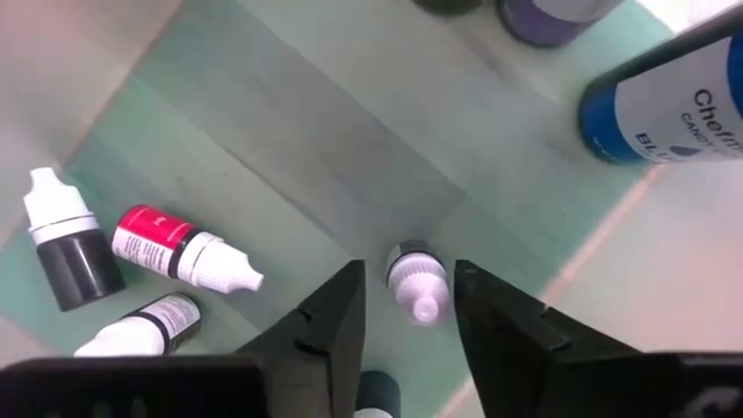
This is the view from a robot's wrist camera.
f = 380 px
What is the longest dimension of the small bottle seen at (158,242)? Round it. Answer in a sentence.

I'd put the small bottle seen at (158,242) at 0.05 m.

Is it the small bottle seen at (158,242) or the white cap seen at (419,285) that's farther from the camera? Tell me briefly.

The small bottle, by depth.

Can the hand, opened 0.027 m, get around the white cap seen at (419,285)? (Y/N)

Y

